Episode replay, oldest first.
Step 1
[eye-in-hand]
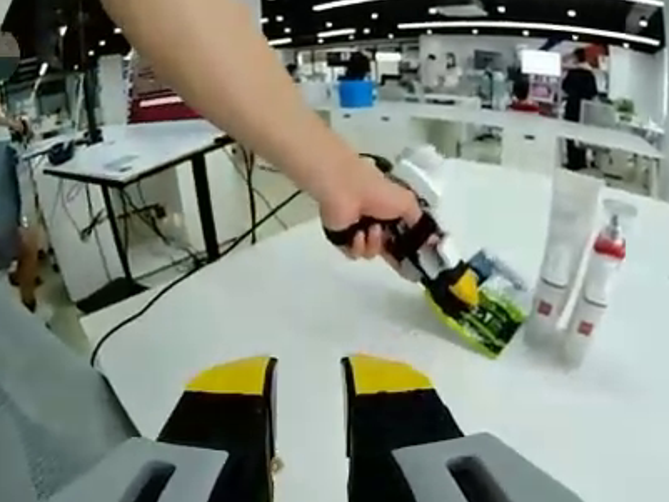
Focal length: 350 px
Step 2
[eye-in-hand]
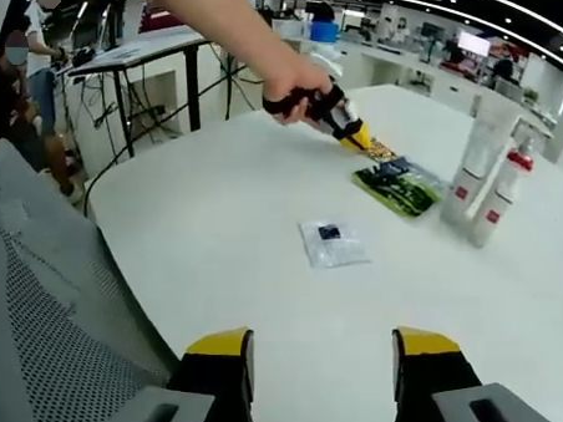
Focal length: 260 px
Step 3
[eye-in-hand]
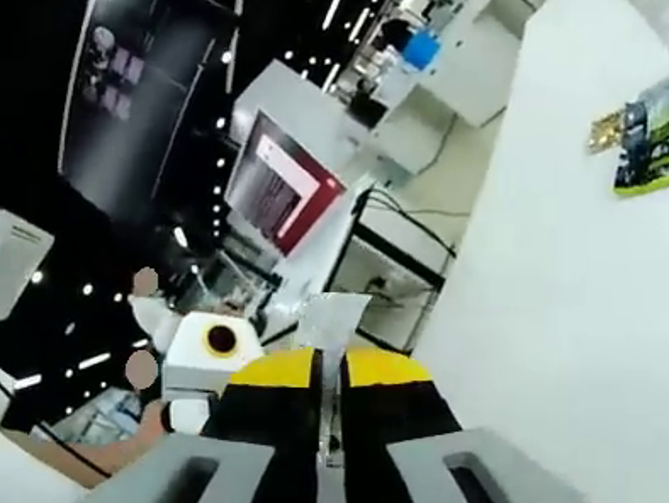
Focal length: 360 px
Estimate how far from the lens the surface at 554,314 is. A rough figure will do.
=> 308 mm
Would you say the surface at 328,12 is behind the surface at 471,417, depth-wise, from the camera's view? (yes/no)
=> yes
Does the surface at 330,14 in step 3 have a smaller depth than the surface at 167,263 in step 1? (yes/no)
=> no
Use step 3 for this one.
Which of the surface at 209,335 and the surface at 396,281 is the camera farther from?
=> the surface at 396,281
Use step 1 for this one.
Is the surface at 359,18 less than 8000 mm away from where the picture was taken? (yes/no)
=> yes
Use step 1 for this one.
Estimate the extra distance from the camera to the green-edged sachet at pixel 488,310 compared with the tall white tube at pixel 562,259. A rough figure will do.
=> 75 mm
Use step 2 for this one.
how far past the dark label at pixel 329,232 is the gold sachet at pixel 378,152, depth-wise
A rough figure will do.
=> 150 mm
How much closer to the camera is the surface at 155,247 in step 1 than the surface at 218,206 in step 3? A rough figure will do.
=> 2794 mm
